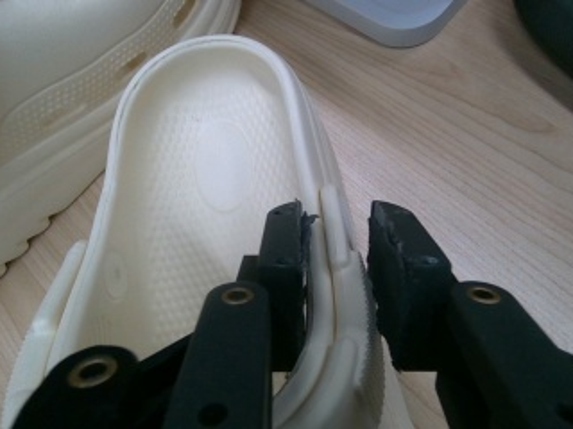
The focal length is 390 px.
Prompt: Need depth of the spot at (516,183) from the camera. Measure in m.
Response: 0.160 m, roughly.

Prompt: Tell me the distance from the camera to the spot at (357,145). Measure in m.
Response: Estimated at 0.181 m.

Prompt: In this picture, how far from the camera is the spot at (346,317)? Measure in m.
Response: 0.082 m.

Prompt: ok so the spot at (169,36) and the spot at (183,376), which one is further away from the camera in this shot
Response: The spot at (169,36) is more distant.

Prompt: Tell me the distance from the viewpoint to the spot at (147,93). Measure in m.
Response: 0.173 m.

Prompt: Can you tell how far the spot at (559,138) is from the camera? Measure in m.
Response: About 0.161 m.

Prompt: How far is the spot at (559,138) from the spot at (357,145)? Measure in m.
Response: Approximately 0.087 m.

